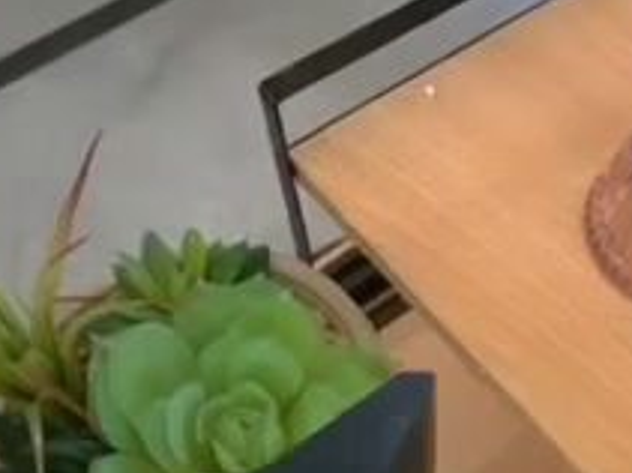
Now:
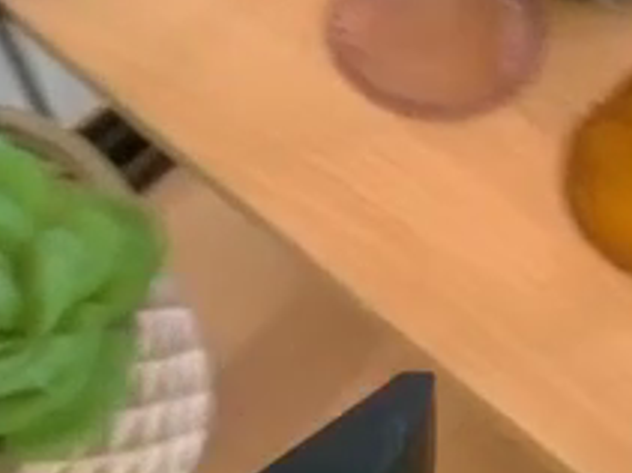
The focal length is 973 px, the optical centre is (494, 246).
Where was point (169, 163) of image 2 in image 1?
[405, 308]
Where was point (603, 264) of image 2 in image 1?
out of view
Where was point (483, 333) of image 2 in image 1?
out of view
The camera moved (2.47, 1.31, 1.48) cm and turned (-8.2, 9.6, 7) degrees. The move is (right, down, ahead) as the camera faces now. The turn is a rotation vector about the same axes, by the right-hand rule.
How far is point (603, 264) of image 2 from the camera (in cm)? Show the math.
In image 1: out of view, so can't triangulate
Estimated depth: about 27.9 cm
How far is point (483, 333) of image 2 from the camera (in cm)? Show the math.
In image 1: out of view, so can't triangulate
Estimated depth: about 26.5 cm
